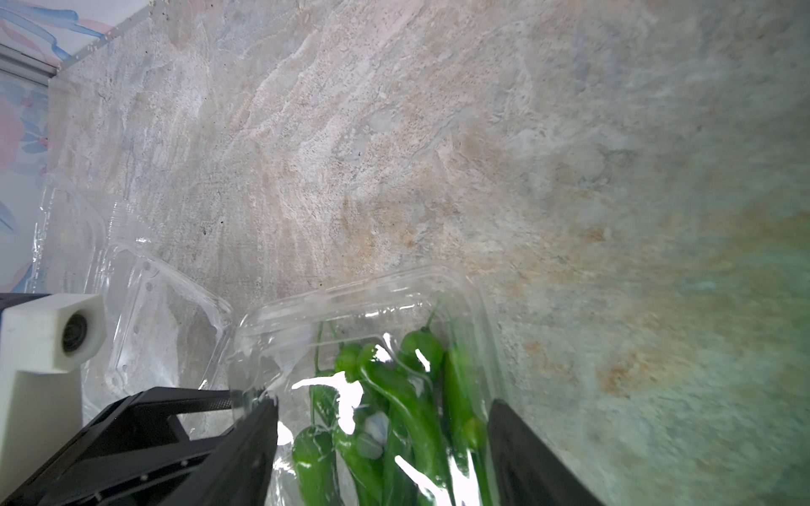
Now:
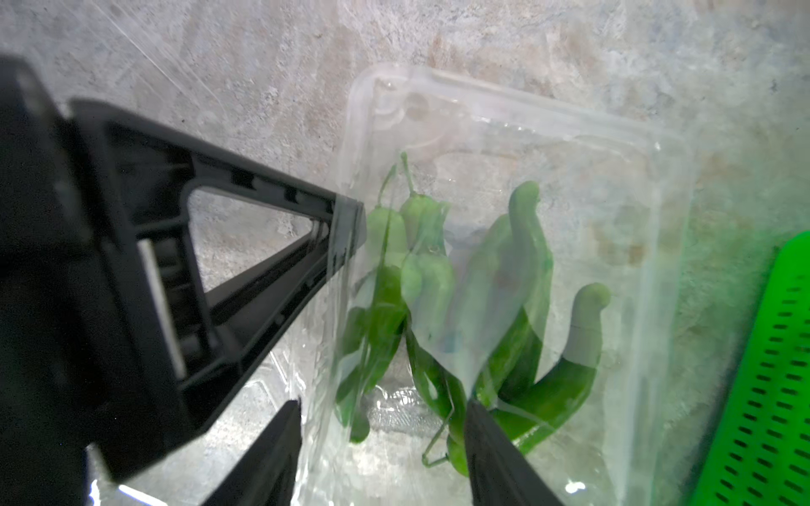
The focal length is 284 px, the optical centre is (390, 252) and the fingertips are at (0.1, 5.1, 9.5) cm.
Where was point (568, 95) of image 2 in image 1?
[475, 204]
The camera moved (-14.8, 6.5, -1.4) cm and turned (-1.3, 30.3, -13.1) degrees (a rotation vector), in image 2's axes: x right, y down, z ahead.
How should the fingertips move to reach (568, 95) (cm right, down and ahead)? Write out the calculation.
Same point in image 1: (475, 204)
Lens distortion: small
Corrected for the turn = (475, 204) rotated by (1.3, -30.3, 13.1) degrees = (332, 201)
Shift in x = 332 - 568 = -236 px
Pixels from centre = 332 - 390 = -58 px
Depth = (focal length · move right - pixels from centre · move ahead) / shift = (284 · (-14.8) - (-58) · (-1.4)) / (-236) = (-4203.2 - 81.2) / (-236) = -4284.4 / (-236) = 18.2 cm
Right of the camera ≈ 11.6 cm
Down from the camera ≈ -9.5 cm
Offset = (right, down, depth) - fingertips = (11.6, -9.5, 18.2) - (0.1, 5.1, 9.5) = (11.5, -14.6, 8.7) cm
Would the fingertips close on that exact spot? no
